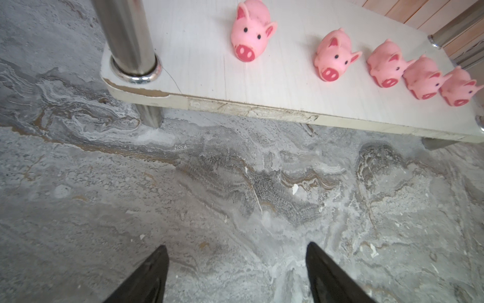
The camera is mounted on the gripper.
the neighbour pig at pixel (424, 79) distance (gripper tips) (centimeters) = 28.0
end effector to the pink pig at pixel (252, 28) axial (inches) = 3.6
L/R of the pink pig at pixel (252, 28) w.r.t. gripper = right
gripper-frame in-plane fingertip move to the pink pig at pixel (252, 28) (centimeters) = 1.1 right and 11.0 up
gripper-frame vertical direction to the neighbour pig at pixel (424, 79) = up
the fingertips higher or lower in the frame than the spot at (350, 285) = higher
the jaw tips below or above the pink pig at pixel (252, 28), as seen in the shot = below
